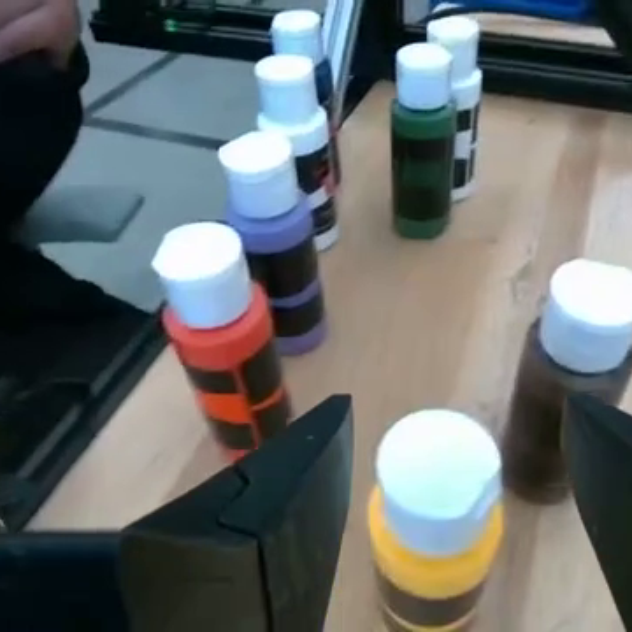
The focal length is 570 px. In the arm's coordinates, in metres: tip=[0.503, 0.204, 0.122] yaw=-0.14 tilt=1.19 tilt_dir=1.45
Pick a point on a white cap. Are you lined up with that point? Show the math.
White cap: at (439, 455)
Where the gripper would land, going straight down: (453, 459)
Error right in the picture ≈ -0.002 m
Error up in the picture ≈ 0.001 m
Picture right, in the arm's axes = (cos(yaw), sin(yaw)) = (cos(-0.14), sin(-0.14)) = (0.990, -0.140)
Picture up, in the arm's axes = (-sin(yaw), cos(yaw)) = (0.140, 0.990)
Move = error right · picture right + error up · picture up = -0.002 · (0.990, -0.140) + 0.001 · (0.140, 0.990) = (-0.002, 0.001) m
Target = tip + move = (0.503, 0.204) + (-0.002, 0.001) = (0.501, 0.205) m
Distance to move = √((-0.002)² + 0.001²) = 0.002 m
Lined up (within 0.02 m)? 0.002 < 0.02, so yes
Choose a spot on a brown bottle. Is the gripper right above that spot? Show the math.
Brown bottle: at (580, 353)
Where the gripper would land, going straight down: (453, 459)
Error right in the picture ≈ 0.038 m
Error up in the picture ≈ 0.041 m
Picture right, in the arm's axes = (cos(yaw), sin(yaw)) = (cos(-0.14), sin(-0.14)) = (0.990, -0.140)
Picture up, in the arm's axes = (-sin(yaw), cos(yaw)) = (0.140, 0.990)
Move = error right · picture right + error up · picture up = 0.038 · (0.990, -0.140) + 0.041 · (0.140, 0.990) = (0.043, 0.035) m
Target = tip + move = (0.503, 0.204) + (0.043, 0.035) = (0.546, 0.239) m
Distance to move = √(0.043² + 0.035²) = 0.055 m
Lined up (within 0.02 m)? 0.055 ≥ 0.02, so no
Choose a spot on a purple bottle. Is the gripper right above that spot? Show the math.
Purple bottle: at (267, 209)
Where the gripper would land, going straight down: (453, 459)
Error right in the picture ≈ -0.060 m
Error up in the picture ≈ 0.114 m
Picture right, in the arm's axes = (cos(yaw), sin(yaw)) = (cos(-0.14), sin(-0.14)) = (0.990, -0.140)
Picture up, in the arm's axes = (-sin(yaw), cos(yaw)) = (0.140, 0.990)
Move = error right · picture right + error up · picture up = -0.060 · (0.990, -0.140) + 0.114 · (0.140, 0.990) = (-0.043, 0.121) m
Target = tip + move = (0.503, 0.204) + (-0.043, 0.121) = (0.460, 0.325) m
Distance to move = √((-0.043)² + 0.121²) = 0.128 m
Lined up (within 0.02 m)? 0.128 ≥ 0.02, so no
